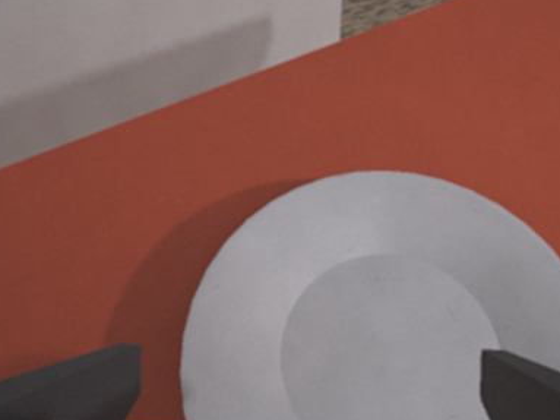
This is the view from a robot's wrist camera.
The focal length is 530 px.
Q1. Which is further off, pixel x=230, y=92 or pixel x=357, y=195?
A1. pixel x=230, y=92

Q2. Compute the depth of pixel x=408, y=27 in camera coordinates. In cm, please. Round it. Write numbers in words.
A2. thirty-one centimetres

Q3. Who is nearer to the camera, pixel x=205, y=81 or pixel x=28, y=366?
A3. pixel x=28, y=366

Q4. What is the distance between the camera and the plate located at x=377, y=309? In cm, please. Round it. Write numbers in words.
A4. twenty-one centimetres

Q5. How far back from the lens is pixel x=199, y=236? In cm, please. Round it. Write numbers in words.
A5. twenty-three centimetres

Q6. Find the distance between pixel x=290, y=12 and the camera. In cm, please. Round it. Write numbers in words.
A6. seventy-one centimetres

